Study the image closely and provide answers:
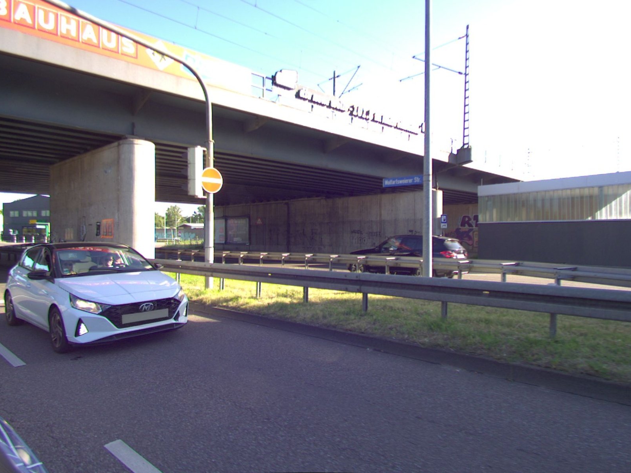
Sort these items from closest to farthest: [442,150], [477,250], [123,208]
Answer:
[477,250] < [123,208] < [442,150]

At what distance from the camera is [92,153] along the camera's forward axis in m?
15.6

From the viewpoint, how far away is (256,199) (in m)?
36.8

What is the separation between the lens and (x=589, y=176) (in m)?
21.7

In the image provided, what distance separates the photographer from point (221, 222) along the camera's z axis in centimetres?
4231

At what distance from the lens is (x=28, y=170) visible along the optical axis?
2168 centimetres

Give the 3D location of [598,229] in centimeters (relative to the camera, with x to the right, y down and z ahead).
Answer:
(1536, -37, 2146)

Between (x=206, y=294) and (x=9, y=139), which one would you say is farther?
(x=9, y=139)

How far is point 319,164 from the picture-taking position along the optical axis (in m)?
21.0

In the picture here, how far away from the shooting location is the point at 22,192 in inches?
1243

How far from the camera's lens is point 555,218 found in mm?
22803

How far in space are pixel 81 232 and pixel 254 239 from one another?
75.1 ft

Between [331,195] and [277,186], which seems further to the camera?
[331,195]

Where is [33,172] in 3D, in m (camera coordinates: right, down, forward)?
(-16.18, -3.57, 22.50)

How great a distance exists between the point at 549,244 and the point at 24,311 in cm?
2480

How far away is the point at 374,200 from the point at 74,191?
1987cm

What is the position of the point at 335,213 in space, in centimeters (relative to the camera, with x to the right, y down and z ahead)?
(164, -188, 3251)

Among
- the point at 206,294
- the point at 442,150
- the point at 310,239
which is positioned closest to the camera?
the point at 206,294

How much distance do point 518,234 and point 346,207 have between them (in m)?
12.6

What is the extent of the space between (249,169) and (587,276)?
1716 centimetres

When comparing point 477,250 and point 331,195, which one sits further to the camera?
point 331,195

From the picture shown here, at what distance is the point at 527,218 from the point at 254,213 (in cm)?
2416

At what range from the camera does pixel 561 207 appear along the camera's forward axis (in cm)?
2800
